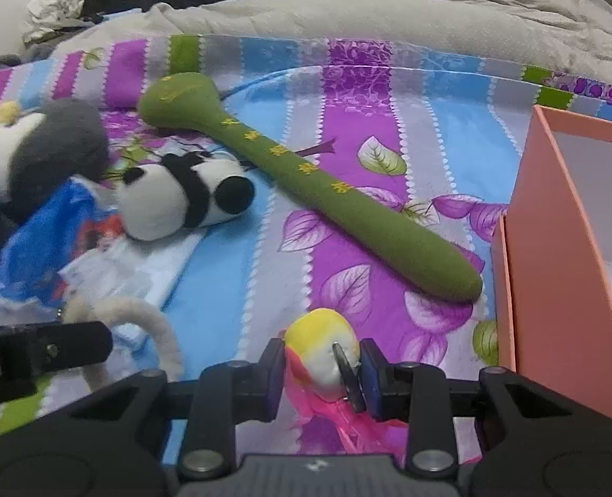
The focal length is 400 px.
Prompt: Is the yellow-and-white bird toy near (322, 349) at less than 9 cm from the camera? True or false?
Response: False

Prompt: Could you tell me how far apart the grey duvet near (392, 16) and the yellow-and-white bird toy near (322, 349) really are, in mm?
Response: 465 mm

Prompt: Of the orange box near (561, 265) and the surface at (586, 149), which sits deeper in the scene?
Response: The surface at (586, 149)

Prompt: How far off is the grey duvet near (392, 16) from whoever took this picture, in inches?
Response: 17.3 in

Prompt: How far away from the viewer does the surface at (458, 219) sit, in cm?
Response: 28.3 cm

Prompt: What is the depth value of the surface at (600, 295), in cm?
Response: 9.8 cm

